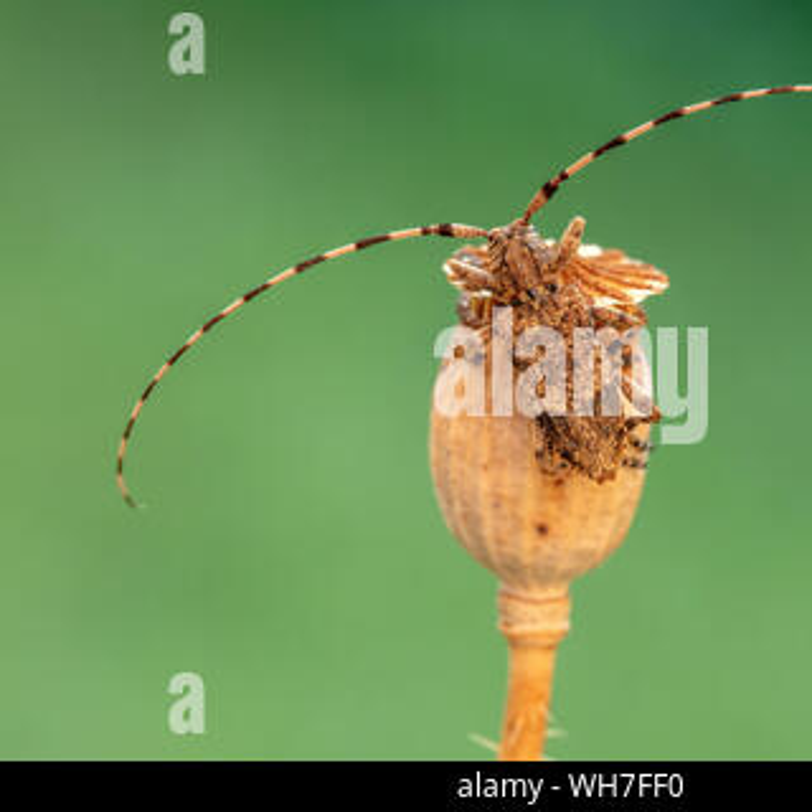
### Give me the depth of the longhorn beetle at pixel (534,267). A rough figure will do. Spell it out.
Ten centimetres

